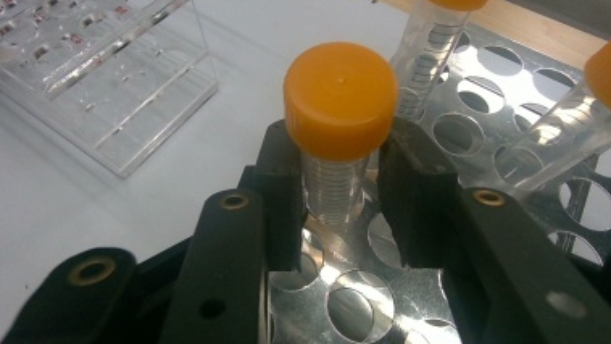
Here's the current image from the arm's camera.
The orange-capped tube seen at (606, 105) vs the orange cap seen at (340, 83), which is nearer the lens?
Going with the orange cap.
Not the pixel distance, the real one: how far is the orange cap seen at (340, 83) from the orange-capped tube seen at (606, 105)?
Best guess: 69 mm.
